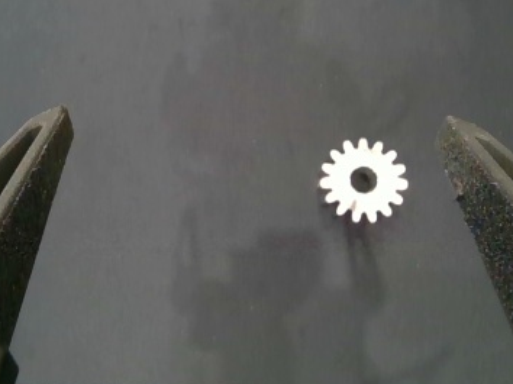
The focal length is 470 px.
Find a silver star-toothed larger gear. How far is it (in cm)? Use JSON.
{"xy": [363, 158], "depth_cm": 28.4}
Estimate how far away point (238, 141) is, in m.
0.328
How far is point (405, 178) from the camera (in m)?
0.309
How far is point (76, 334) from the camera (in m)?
0.320
